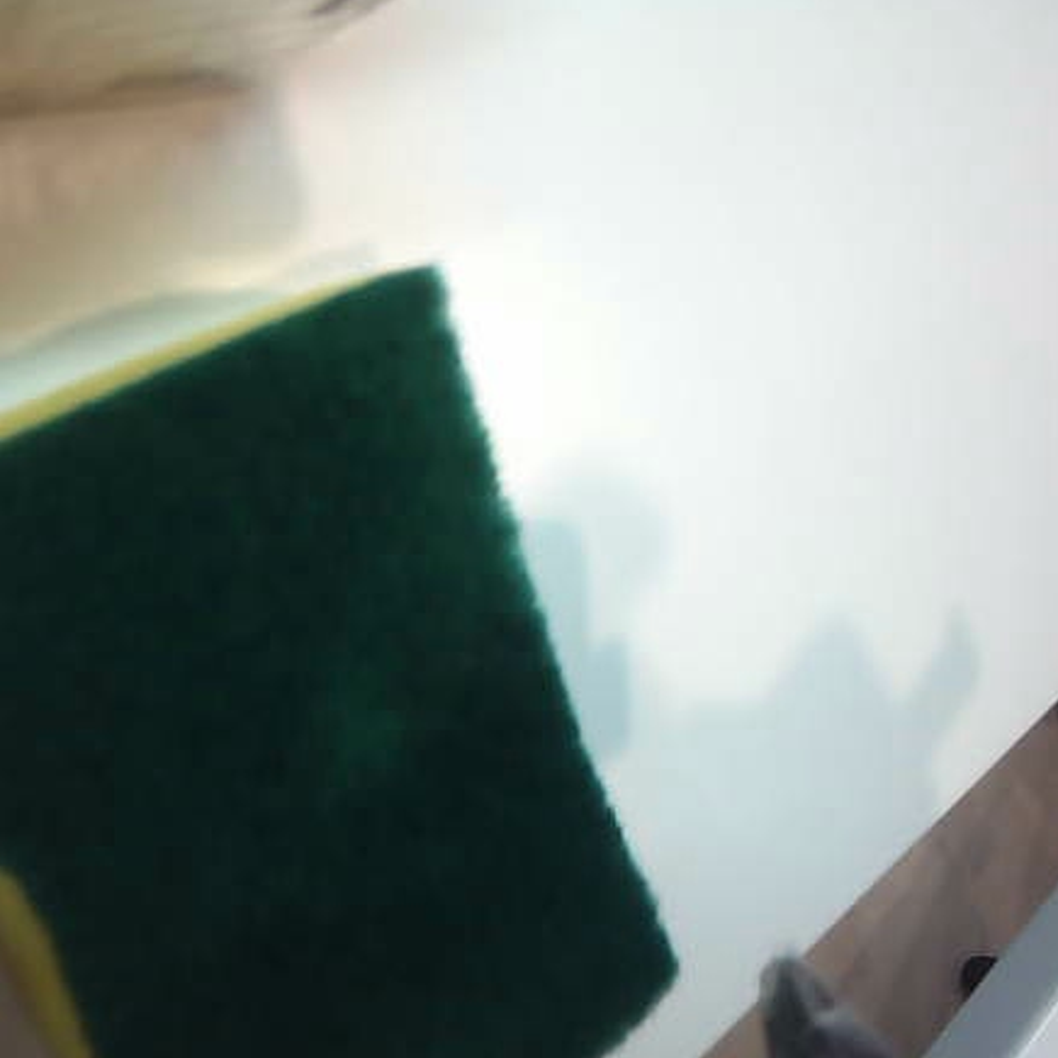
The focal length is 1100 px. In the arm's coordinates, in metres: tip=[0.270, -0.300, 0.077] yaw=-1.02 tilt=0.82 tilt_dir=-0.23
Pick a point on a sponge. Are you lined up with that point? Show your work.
Sponge: pixel (254, 750)
Spot straight below the gripper: (229, 937)
Offset right in the picture ~ 0.001 m
Offset up in the picture ~ 0.019 m
Picture right, in the arm's axes = (cos(yaw), sin(yaw)) = (cos(-1.02), sin(-1.02)) = (0.523, -0.852)
Picture up, in the arm's axes = (-sin(yaw), cos(yaw)) = (0.852, 0.523)
Move = offset right * picture right + offset up * picture up = 0.001 * (0.523, -0.852) + 0.019 * (0.852, 0.523) = (0.017, 0.009) m
Target = tip + move = (0.270, -0.300) + (0.017, 0.009) = (0.287, -0.291) m
Length of the move = sqrt(0.017**2 + 0.009**2) = 0.019 m
Lined up (within 0.02 m)? 0.019 < 0.02, so yes
